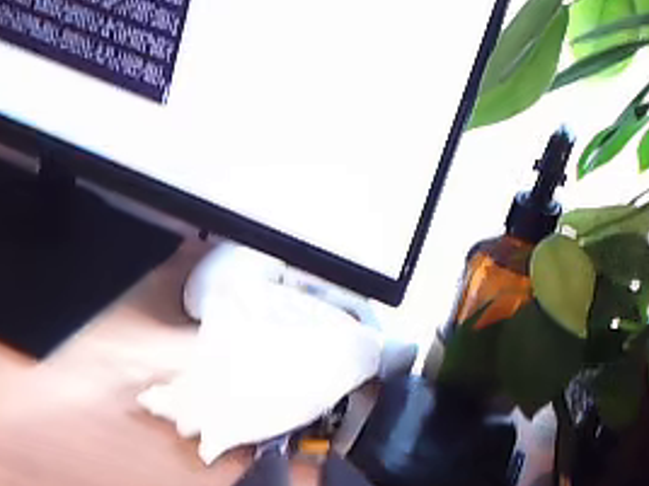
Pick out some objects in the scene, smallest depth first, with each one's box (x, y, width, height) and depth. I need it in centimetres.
1. white crumpled cloth: [138, 276, 245, 188], 63.6 cm
2. amber dropper bottle: [443, 128, 131, 208], 64.2 cm

